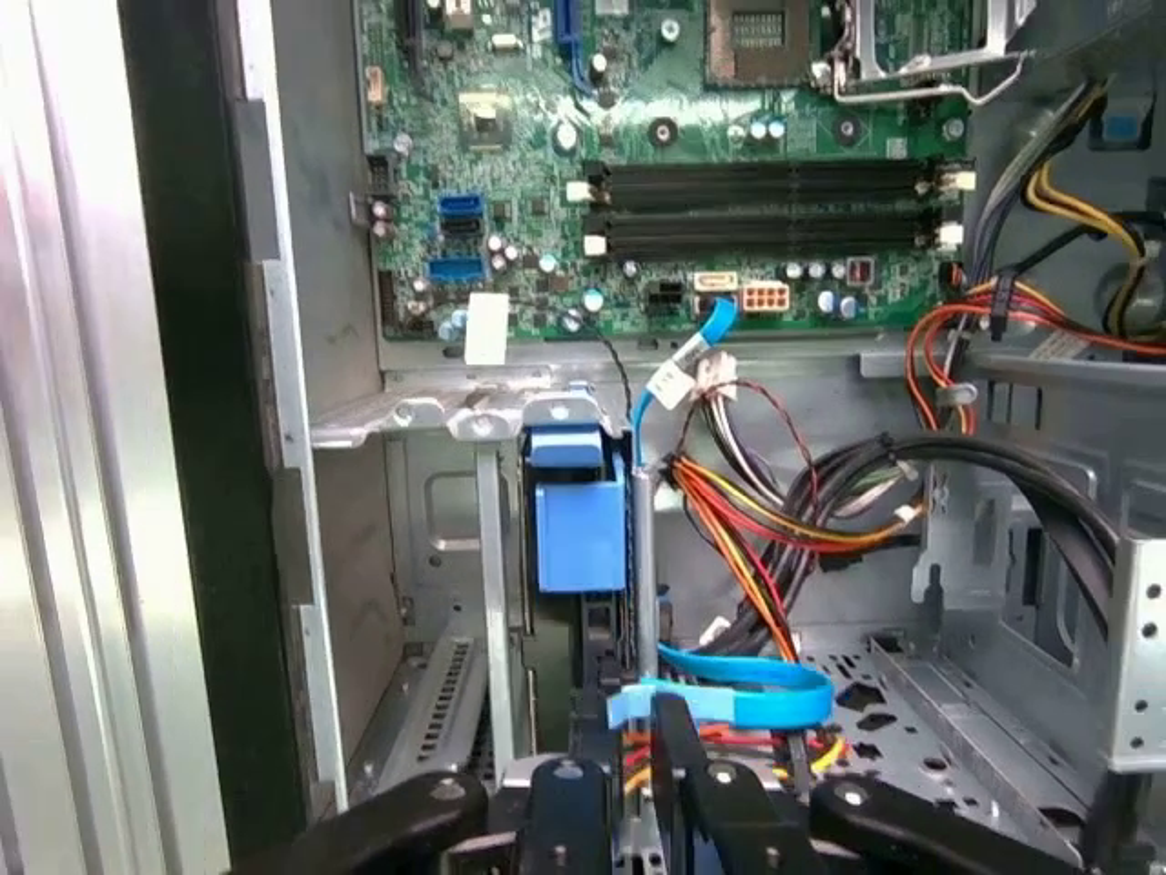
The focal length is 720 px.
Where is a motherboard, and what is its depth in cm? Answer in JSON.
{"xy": [609, 163], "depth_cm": 29.0}
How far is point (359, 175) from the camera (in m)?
0.285
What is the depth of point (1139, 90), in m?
0.296
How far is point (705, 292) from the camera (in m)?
0.296
